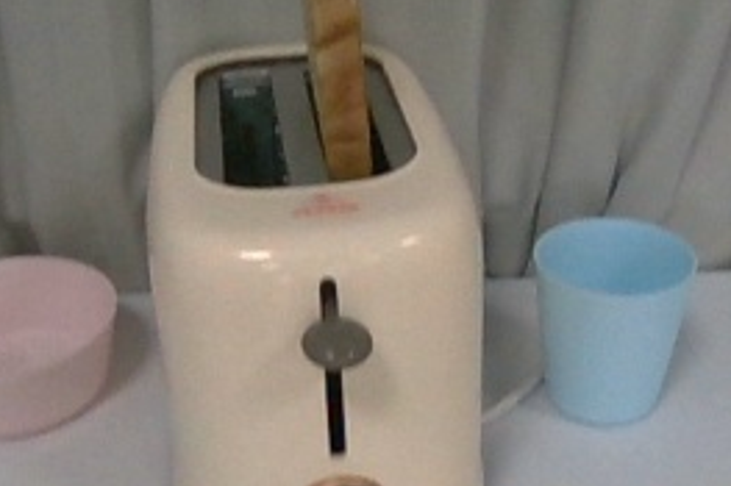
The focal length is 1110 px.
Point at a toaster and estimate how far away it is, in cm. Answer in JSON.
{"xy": [318, 304], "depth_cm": 39.2}
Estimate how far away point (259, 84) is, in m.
0.53
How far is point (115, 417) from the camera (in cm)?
56.7
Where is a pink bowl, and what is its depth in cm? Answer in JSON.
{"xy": [1, 342], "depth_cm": 61.2}
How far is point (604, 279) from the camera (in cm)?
56.9
